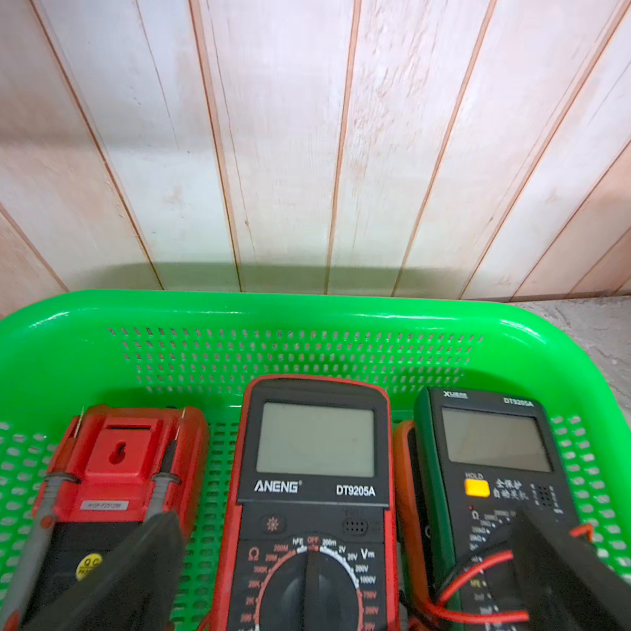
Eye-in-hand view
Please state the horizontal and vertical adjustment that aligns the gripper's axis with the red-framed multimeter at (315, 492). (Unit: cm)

left by 1.6, down by 6.3

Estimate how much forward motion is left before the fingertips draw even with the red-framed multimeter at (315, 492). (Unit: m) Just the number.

0.060

